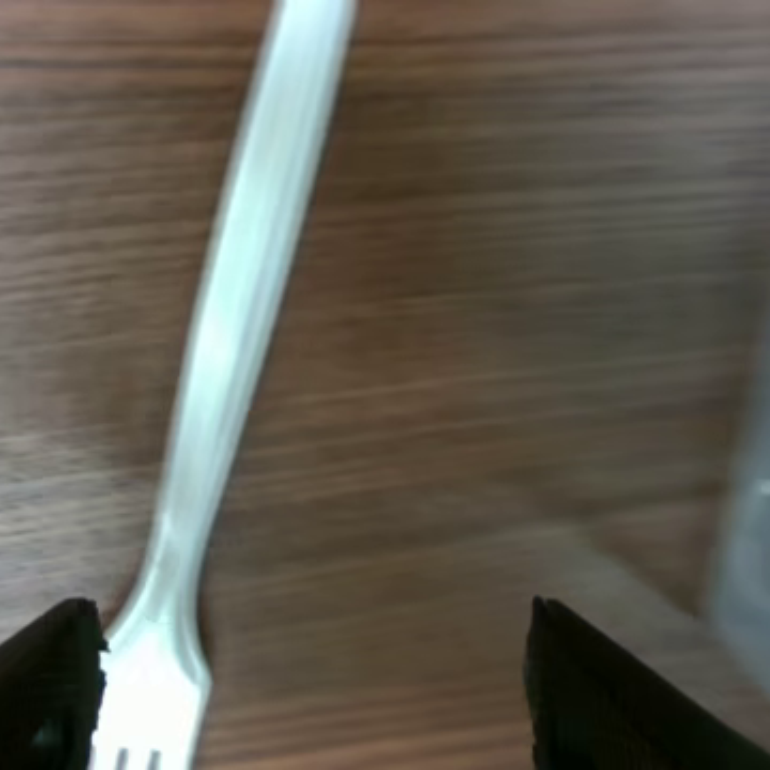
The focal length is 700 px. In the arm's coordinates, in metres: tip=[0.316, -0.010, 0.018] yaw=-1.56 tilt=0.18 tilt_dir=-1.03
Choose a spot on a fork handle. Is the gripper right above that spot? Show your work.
Fork handle: at (276, 152)
Going straight down, the gripper lands at: (283, 508)
Error right in the image ~ 0.000 m
Error up in the image ~ 0.061 m
Image right, in the arm's axes = (cos(yaw), sin(yaw)) = (cos(-1.56), sin(-1.56)) = (0.011, -1.000)
Image up, in the arm's axes = (-sin(yaw), cos(yaw)) = (1.000, 0.011)
Move = error right * image right + error up * image up = 0.000 * (0.011, -1.000) + 0.061 * (1.000, 0.011) = (0.061, 0.001) m
New position = tip + move = (0.316, -0.010) + (0.061, 0.001) = (0.377, -0.009) m
Length of the move = sqrt(0.061**2 + 0.001**2) = 0.061 m
Lined up (within 0.02 m)? 0.061 >= 0.02, so no
